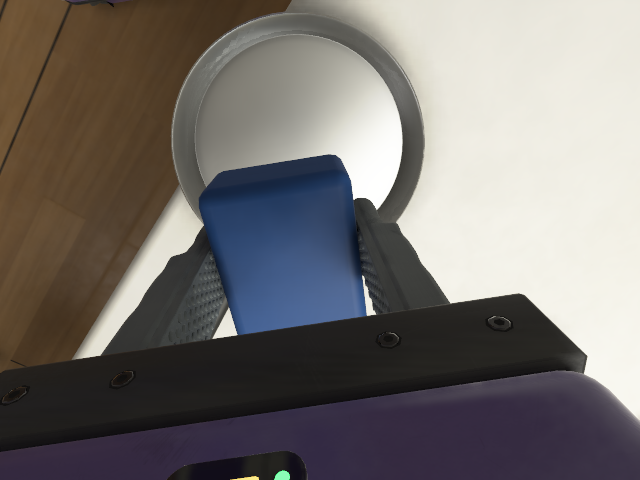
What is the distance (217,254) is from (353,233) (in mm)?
55

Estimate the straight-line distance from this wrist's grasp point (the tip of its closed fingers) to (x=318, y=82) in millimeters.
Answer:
222

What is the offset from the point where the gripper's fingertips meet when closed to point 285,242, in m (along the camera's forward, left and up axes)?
(-0.041, -0.001, -0.005)

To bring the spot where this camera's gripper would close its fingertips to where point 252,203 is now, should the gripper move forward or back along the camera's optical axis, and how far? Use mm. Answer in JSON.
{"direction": "back", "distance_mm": 48}

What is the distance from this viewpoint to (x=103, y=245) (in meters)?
1.204

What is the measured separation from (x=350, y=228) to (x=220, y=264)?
5.4cm

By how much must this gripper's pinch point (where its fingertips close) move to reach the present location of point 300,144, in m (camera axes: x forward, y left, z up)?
(0.188, 0.005, 0.093)

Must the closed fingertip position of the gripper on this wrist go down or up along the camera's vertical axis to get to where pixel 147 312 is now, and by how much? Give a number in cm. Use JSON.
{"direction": "down", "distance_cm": 2.6}

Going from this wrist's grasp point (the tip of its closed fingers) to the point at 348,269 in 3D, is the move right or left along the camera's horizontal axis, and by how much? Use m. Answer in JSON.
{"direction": "right", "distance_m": 0.026}

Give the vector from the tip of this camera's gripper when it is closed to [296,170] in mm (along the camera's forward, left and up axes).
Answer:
(-40, -5, 23)

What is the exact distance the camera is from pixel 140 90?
1.021m

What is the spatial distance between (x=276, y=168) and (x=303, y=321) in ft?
0.220

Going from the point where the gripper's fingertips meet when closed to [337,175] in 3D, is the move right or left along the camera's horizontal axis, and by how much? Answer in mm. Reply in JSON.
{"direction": "right", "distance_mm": 21}

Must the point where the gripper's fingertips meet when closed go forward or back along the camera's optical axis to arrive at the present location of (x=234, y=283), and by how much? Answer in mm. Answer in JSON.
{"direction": "back", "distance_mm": 35}

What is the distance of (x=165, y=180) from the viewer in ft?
3.697

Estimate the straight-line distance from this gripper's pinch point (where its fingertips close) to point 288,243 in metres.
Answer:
0.041

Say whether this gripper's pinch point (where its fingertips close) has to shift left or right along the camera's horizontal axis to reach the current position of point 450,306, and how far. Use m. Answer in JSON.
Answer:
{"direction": "right", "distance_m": 0.041}

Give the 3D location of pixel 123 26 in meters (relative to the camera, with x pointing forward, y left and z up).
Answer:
(0.957, 0.514, 0.559)

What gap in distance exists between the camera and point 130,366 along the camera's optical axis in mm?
72

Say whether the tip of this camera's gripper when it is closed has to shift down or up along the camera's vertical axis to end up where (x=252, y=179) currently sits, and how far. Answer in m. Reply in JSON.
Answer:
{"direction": "up", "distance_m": 0.019}
